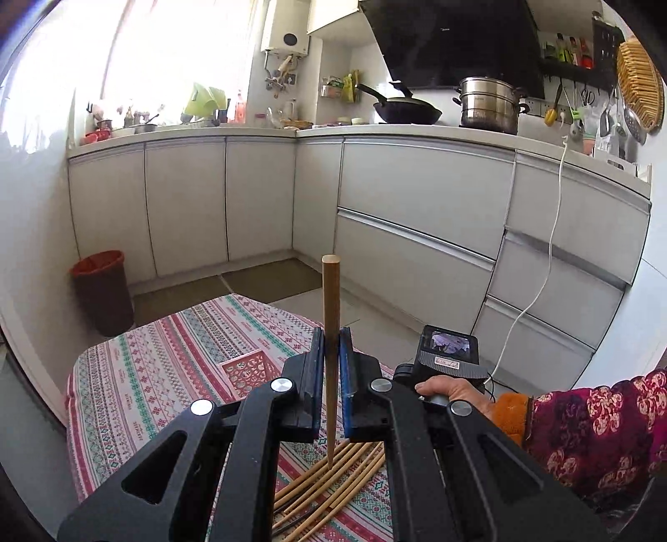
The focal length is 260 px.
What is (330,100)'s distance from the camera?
1.503 m

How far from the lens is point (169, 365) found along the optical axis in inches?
16.06

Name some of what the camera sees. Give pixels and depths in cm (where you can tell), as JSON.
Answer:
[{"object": "patterned tablecloth", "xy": [167, 375], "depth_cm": 38.5}, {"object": "red bin", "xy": [102, 292]}, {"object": "pink perforated basket", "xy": [249, 371], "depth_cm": 33.6}]

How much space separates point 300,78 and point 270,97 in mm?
279

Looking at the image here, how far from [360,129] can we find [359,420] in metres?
1.047

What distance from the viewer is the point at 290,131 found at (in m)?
1.216

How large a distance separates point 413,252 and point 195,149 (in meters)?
1.052

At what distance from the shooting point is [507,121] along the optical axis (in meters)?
0.685

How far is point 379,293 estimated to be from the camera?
107.8 cm

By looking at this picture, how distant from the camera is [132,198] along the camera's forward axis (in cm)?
85.1

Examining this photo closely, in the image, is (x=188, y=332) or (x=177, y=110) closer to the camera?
(x=188, y=332)

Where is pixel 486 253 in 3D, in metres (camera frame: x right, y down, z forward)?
(0.460, -0.058, 0.677)

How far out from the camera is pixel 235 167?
1131mm

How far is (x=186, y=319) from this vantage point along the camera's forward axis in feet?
1.735

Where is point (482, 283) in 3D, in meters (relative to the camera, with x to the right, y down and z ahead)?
(0.463, 0.032, 0.705)

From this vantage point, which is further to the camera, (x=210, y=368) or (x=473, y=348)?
(x=210, y=368)

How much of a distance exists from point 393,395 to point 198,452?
0.060 meters
